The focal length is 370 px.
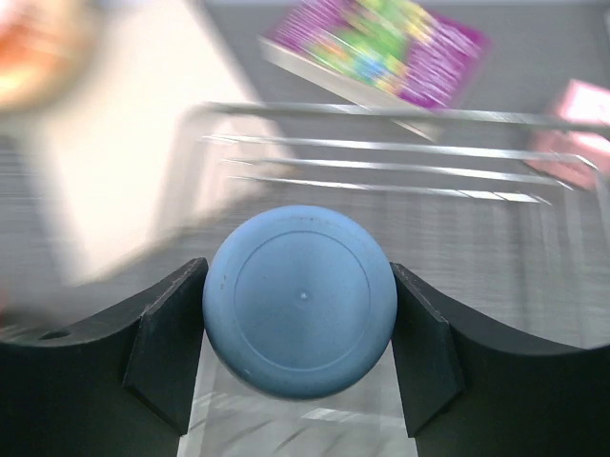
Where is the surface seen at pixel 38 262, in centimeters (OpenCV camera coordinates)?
(-28.2, 3.6, 38.8)

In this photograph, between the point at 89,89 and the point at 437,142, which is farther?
the point at 89,89

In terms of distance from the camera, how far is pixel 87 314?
0.363 metres

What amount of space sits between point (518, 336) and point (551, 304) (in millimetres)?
306

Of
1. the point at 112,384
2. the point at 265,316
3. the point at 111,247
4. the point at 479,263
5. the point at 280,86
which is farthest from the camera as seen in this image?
the point at 280,86

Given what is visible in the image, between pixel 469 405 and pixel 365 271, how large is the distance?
4.0cm

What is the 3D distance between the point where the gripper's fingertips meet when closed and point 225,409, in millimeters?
232

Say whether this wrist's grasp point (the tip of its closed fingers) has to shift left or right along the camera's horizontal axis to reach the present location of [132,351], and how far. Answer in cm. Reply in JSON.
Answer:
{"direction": "left", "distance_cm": 3.5}

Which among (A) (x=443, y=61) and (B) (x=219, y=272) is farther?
(A) (x=443, y=61)

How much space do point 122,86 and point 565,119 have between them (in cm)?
48.5

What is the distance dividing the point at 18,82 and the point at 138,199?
207mm

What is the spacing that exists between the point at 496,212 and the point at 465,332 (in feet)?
1.047

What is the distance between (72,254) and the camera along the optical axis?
38.7 cm

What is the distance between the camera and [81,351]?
0.063m

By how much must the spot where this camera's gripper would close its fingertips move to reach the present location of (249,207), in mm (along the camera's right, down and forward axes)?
(-55, -39, 228)

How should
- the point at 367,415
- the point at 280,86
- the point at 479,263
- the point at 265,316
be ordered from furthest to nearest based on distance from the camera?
1. the point at 280,86
2. the point at 479,263
3. the point at 367,415
4. the point at 265,316

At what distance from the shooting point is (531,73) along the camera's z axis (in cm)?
40.8

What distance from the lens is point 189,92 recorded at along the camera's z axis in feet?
1.421

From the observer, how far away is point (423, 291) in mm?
111

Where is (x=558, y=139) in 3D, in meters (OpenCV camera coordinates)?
(0.237, -0.084, 0.348)

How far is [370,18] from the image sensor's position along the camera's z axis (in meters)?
0.427

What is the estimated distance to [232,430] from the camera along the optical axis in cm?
31.5

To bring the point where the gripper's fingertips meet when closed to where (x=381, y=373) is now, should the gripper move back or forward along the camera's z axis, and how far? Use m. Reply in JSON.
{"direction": "forward", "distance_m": 0.170}

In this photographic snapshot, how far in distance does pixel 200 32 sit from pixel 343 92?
0.652 ft

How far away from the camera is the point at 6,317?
0.369m

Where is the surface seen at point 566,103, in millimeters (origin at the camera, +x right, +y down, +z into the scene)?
(251, -121, 356)
